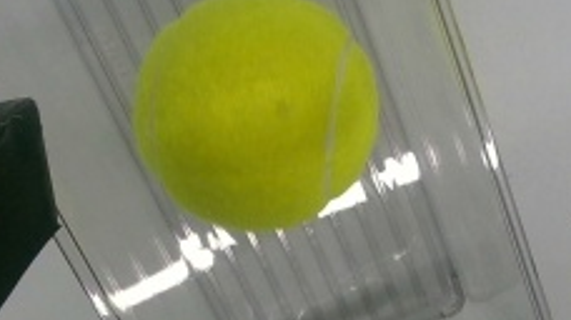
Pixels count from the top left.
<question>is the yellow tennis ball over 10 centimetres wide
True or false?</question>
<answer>false</answer>
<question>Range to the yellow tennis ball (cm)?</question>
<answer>12.3</answer>
